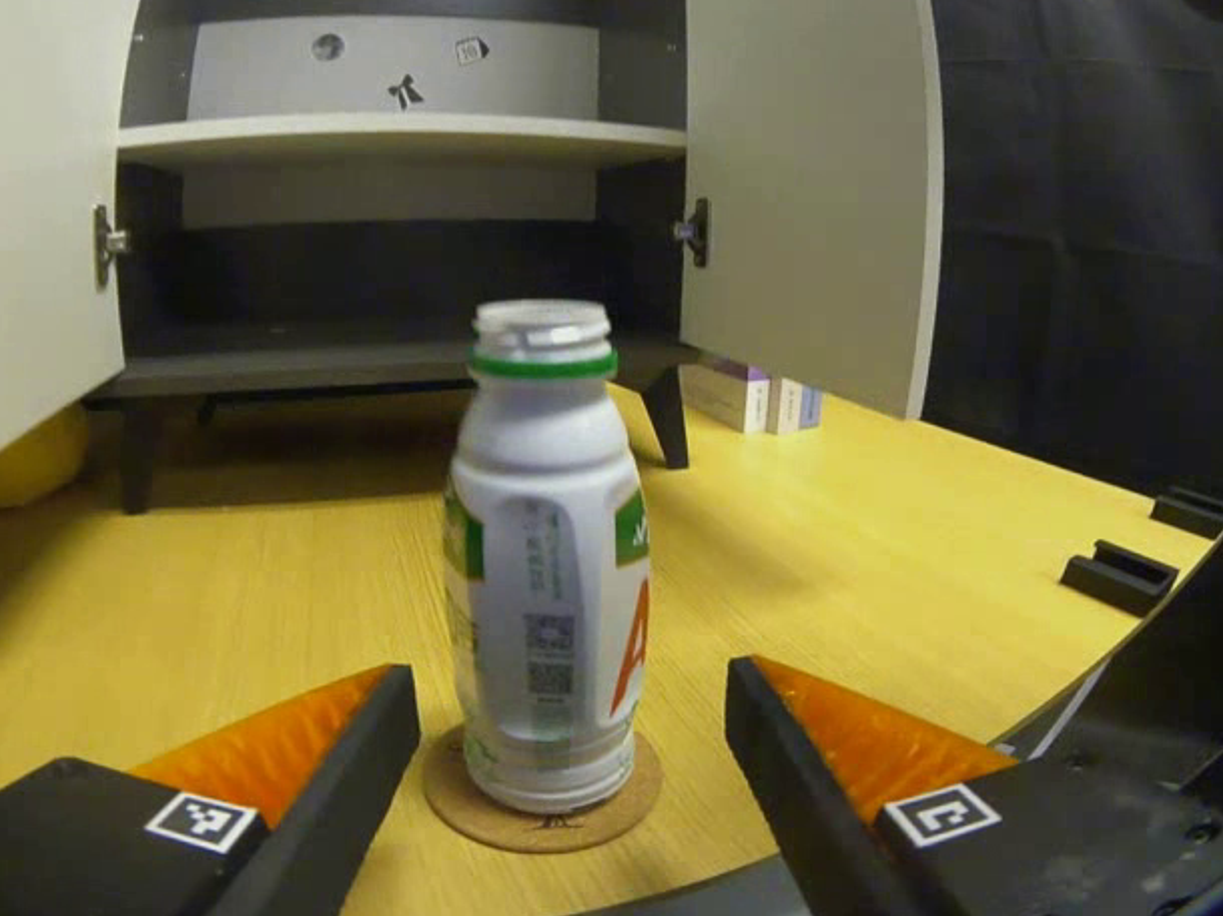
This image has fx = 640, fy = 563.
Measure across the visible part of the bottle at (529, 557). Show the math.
Actual span ≈ 5.7 cm
Edges: (448, 557), (648, 557)
Span in the image = 648 - 448 = 200 px
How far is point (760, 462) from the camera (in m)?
0.61
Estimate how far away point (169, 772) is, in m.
0.08
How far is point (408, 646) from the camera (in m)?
0.33
